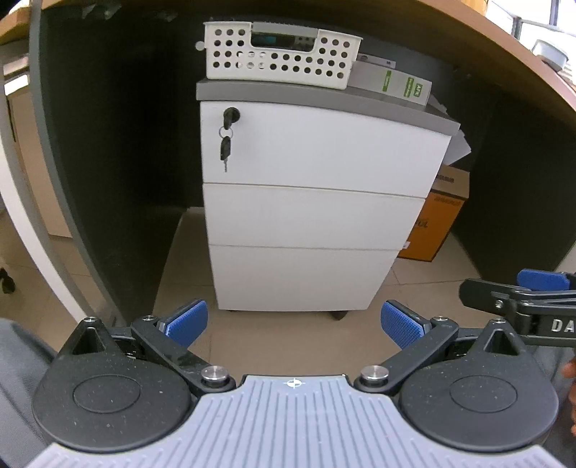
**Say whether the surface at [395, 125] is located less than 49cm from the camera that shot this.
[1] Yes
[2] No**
[1] Yes

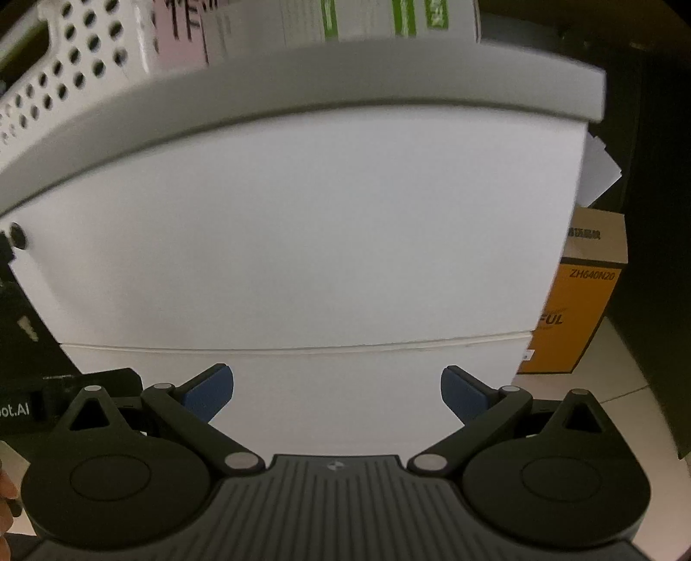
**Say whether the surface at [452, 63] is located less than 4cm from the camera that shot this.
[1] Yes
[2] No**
[2] No

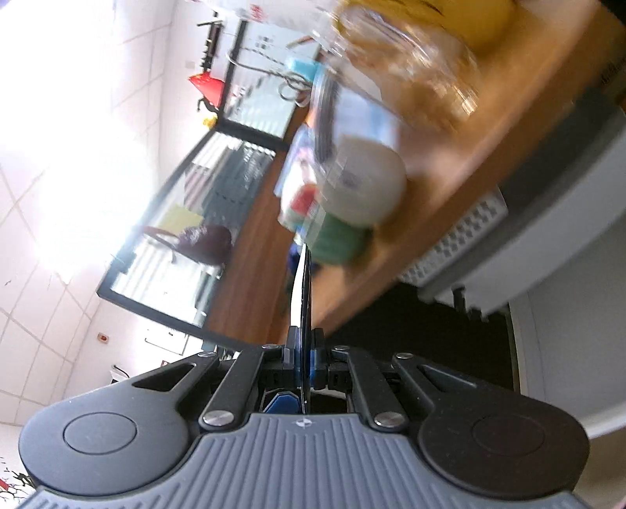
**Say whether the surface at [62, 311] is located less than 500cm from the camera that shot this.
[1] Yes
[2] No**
[1] Yes

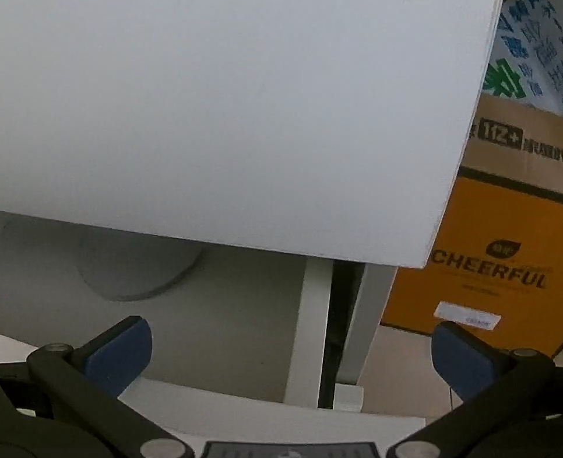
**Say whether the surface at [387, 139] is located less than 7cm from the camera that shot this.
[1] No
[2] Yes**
[1] No

